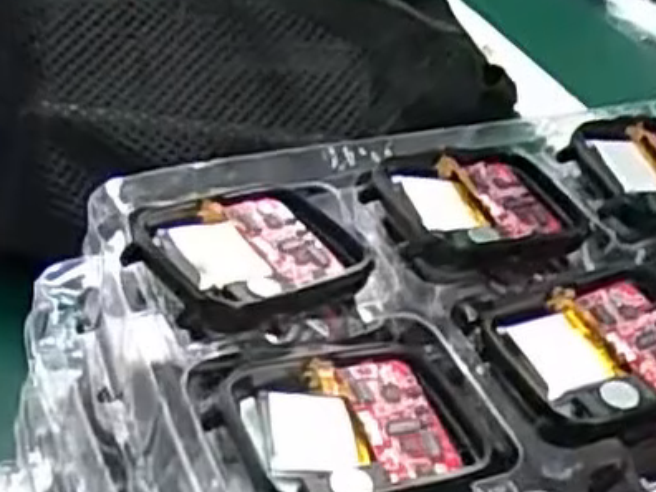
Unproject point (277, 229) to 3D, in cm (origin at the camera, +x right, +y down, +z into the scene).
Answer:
(-1.1, -0.4, 23.8)

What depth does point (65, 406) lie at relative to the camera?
10.44 inches

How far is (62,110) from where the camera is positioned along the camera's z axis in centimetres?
38.9

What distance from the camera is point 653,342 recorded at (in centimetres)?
21.6

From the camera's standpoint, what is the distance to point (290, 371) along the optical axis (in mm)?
206

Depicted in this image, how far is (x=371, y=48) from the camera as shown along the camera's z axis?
17.57 inches

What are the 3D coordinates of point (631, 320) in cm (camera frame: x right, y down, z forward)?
(6.2, 1.5, 22.1)

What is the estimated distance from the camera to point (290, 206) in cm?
24.4

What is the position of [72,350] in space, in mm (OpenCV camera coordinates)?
(-62, 25, 261)

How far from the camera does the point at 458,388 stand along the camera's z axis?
0.208 meters

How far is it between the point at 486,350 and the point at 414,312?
19mm

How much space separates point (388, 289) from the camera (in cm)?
23.2

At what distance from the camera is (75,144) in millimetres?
392

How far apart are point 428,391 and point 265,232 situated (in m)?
0.053
